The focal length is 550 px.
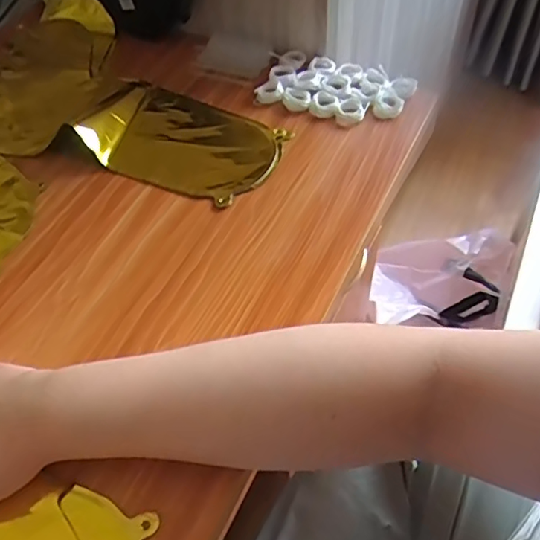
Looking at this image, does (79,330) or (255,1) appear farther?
(255,1)

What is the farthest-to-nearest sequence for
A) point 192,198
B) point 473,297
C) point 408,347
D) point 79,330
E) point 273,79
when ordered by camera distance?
point 473,297 → point 273,79 → point 192,198 → point 79,330 → point 408,347

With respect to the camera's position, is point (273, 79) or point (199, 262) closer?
point (199, 262)

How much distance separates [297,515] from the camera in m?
0.531

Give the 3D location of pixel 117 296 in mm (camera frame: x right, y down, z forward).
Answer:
(-123, 21, 447)

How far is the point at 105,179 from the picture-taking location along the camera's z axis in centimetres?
52.4

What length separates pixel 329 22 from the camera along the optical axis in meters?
0.613

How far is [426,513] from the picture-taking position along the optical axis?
526 millimetres

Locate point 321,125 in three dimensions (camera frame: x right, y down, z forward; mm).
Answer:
(53, -148, 566)

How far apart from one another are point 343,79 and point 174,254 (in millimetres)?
278

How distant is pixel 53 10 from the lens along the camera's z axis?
2.307ft

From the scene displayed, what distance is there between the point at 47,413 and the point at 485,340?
0.865 ft

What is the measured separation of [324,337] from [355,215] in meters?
0.188

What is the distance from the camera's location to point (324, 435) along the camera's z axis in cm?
32.6

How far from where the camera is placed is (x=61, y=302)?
1.467ft

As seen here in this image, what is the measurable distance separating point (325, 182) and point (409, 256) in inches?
27.11

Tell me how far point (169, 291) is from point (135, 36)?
1.263 feet

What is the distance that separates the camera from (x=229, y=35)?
640mm

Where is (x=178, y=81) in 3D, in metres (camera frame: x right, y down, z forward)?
(-0.104, -0.214, 0.627)

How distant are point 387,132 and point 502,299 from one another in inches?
22.43

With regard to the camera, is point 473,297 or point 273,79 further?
point 473,297

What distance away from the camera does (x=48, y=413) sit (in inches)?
13.28

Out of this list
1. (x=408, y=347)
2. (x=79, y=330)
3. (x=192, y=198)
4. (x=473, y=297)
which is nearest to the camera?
(x=408, y=347)
